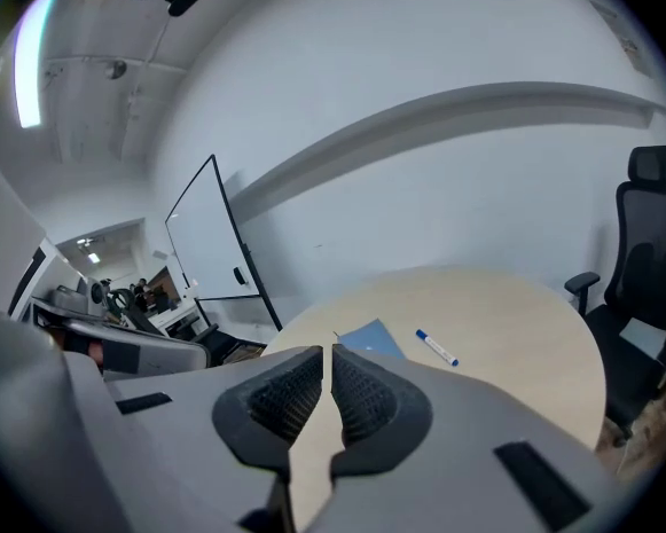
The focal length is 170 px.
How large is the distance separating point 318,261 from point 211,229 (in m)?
0.78

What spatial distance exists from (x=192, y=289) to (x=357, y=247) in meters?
1.75

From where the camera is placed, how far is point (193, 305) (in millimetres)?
1783

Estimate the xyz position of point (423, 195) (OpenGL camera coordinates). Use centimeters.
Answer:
(45.5, 35.0, -77.4)

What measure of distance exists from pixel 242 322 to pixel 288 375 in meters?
2.19

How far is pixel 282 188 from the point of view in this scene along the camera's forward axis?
1063 mm

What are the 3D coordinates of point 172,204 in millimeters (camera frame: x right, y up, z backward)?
(-1923, 722, -1537)

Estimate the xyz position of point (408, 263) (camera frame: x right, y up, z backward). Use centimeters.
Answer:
(42.0, 1.6, -92.4)

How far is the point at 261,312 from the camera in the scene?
5.335 feet

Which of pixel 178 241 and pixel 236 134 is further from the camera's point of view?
pixel 178 241

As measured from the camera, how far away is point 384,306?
0.66 meters

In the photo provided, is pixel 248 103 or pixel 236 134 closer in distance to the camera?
pixel 248 103

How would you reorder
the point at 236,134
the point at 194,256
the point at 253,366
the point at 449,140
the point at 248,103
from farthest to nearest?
the point at 194,256 → the point at 236,134 → the point at 248,103 → the point at 449,140 → the point at 253,366

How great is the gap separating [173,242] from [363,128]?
6.692 feet

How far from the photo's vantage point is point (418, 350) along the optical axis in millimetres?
408

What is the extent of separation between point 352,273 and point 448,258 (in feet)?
1.83

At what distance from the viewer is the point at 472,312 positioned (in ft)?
1.45

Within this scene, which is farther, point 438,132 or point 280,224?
point 280,224

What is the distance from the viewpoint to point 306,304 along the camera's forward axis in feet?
4.40

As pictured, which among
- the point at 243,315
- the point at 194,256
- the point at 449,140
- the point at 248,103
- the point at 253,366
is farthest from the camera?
the point at 243,315

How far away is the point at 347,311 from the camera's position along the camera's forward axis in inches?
28.47

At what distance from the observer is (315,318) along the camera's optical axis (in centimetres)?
75.3

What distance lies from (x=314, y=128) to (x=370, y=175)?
37.5 centimetres
